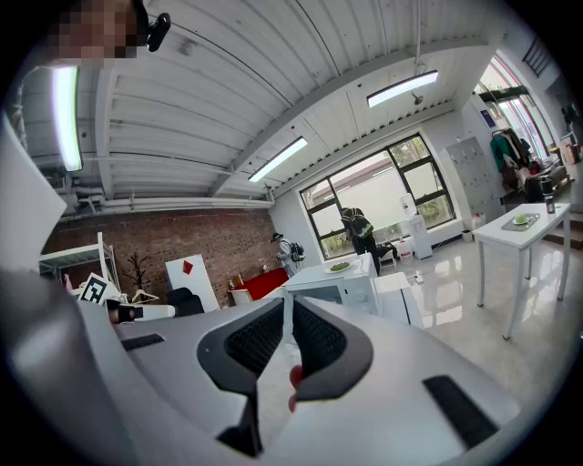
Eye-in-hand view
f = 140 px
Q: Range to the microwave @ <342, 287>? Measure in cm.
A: 53.3 centimetres
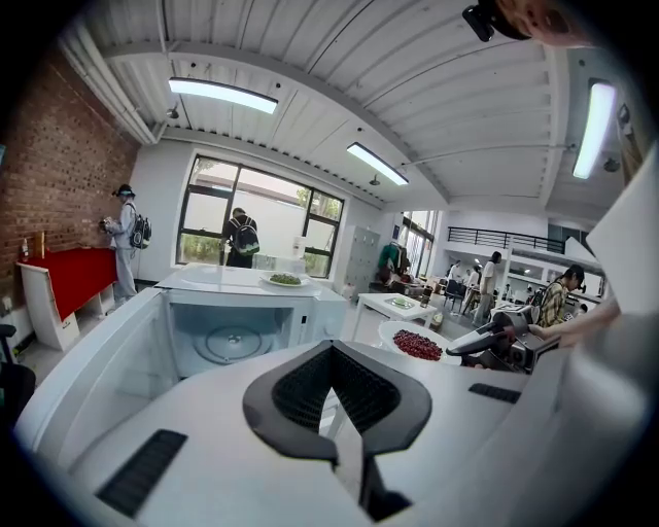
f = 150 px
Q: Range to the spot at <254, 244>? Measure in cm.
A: 208.5 centimetres
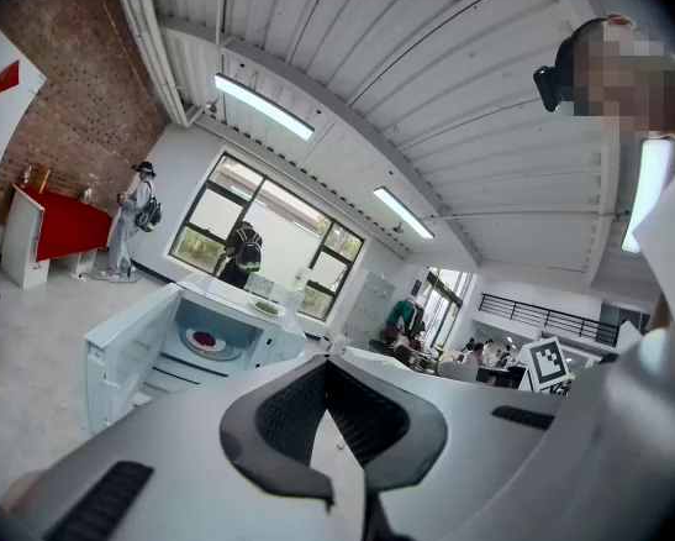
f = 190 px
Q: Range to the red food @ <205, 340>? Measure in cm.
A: 59.3 centimetres
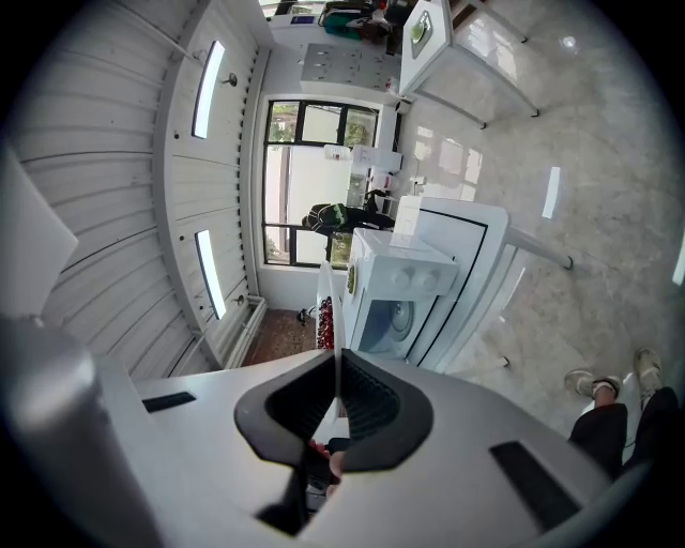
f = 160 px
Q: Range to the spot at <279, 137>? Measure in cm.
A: 251.3 centimetres
